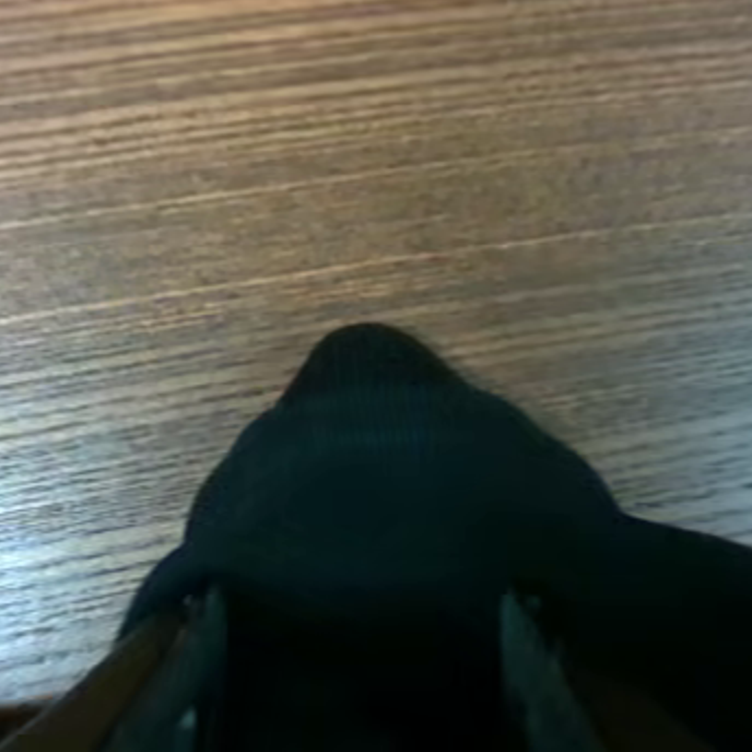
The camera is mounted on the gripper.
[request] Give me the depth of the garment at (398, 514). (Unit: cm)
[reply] 10cm
